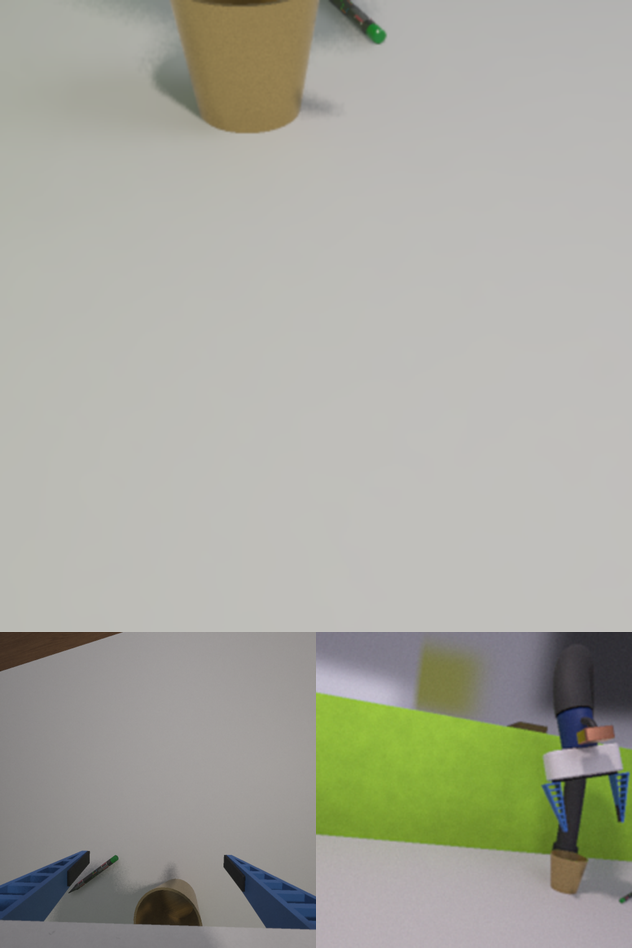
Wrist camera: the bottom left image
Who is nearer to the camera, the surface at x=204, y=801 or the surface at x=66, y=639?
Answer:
surface at x=204, y=801
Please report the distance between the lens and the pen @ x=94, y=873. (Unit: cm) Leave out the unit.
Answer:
33.3
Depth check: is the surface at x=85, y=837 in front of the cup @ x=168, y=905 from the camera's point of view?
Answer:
no
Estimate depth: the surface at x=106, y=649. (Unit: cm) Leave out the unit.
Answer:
40.9
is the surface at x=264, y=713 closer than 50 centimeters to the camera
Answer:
yes
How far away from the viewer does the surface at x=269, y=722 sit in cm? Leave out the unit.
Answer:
30.0
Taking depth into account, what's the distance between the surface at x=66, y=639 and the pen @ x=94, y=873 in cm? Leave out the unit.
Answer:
184.1
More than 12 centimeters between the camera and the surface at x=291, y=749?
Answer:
yes
